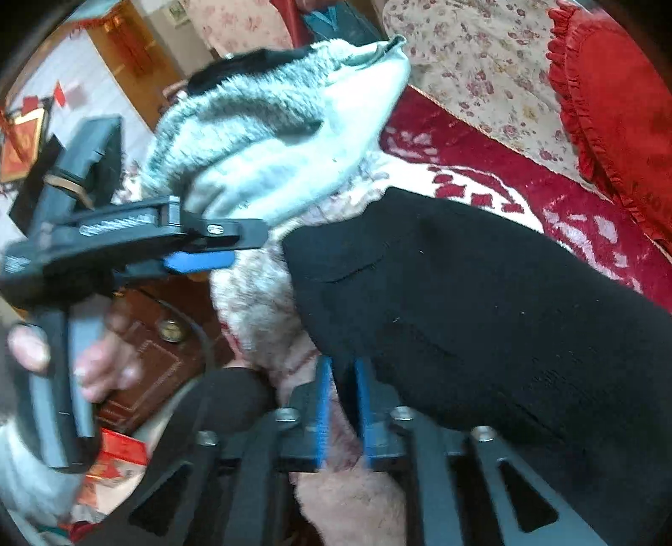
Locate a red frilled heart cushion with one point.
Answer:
(610, 104)

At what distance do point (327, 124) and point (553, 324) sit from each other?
0.333 m

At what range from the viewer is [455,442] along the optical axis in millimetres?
61

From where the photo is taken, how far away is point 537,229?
0.150 metres

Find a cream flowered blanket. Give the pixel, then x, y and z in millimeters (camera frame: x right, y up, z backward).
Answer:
(255, 302), at (-76, -27, -236)

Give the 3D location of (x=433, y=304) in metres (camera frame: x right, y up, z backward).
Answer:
(0.050, -0.016, -0.128)

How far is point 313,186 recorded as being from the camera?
29.5 centimetres

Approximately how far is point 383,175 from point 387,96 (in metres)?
0.156

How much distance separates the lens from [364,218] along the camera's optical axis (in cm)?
18.8

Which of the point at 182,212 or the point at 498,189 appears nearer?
the point at 182,212

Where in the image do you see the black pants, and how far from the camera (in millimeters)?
(483,302), 115 millimeters

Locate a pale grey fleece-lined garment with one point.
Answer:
[273,146]

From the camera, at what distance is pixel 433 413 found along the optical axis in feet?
0.313

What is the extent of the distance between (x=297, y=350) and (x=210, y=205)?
0.234m

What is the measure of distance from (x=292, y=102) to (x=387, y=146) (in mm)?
142

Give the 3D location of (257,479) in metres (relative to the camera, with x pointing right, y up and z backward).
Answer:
(-0.019, -0.049, -0.046)

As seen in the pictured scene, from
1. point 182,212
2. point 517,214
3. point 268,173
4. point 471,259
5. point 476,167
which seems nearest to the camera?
point 182,212

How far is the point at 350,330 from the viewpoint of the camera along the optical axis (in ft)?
0.428

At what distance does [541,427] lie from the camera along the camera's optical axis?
0.216 ft

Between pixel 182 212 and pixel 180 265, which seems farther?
pixel 180 265

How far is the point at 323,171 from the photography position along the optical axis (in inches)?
11.74
